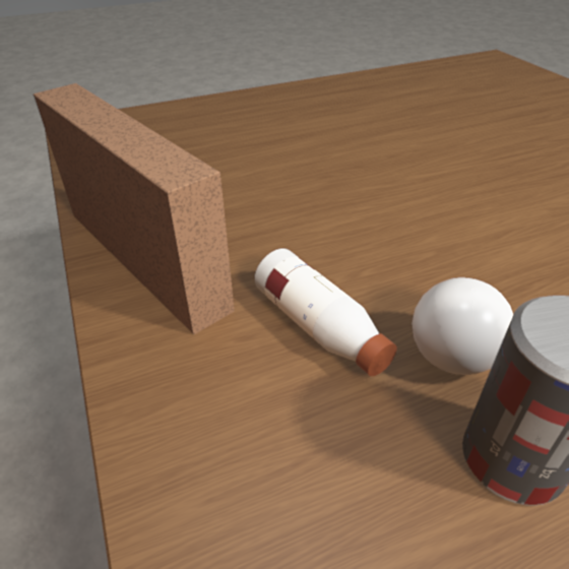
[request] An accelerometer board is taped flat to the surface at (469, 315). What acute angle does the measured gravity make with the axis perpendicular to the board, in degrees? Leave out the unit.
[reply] 35
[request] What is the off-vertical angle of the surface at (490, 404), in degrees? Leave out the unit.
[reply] 0
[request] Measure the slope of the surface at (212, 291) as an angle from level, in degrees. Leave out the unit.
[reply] 90
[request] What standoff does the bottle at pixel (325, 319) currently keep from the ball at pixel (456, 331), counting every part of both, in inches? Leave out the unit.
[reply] 0.6
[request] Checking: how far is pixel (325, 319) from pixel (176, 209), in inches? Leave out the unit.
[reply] 5.4
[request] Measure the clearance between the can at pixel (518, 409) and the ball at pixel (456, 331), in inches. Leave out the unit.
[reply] 0.8
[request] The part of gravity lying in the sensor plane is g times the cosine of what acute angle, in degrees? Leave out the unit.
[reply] 41
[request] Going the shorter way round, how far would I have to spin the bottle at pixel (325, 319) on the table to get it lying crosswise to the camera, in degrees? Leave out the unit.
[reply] 52
